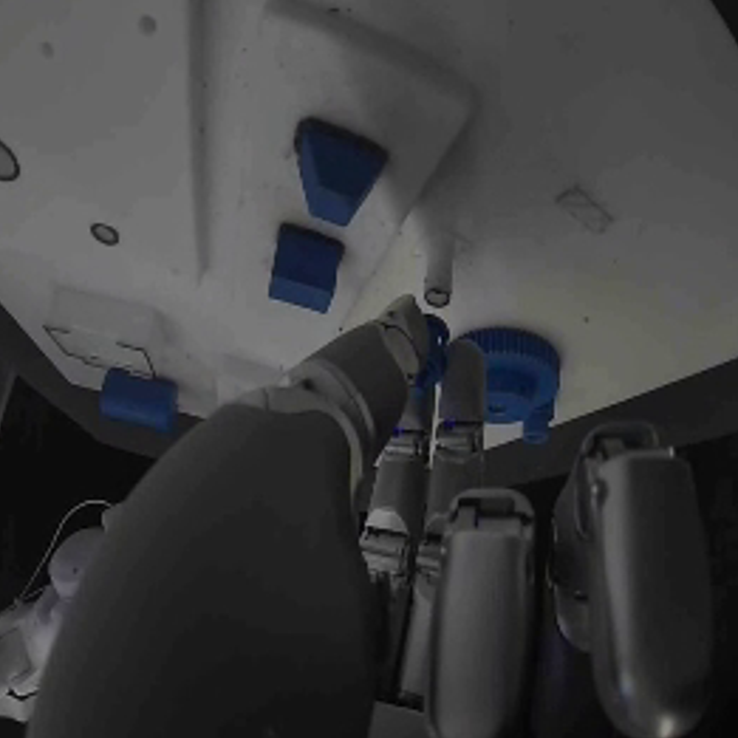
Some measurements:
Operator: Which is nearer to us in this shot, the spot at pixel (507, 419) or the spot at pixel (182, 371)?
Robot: the spot at pixel (507, 419)
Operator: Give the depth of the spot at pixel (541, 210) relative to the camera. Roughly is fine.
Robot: about 12 centimeters
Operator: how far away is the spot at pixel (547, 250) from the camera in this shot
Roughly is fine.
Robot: about 13 centimeters
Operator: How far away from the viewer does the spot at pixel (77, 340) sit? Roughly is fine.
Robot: about 19 centimeters
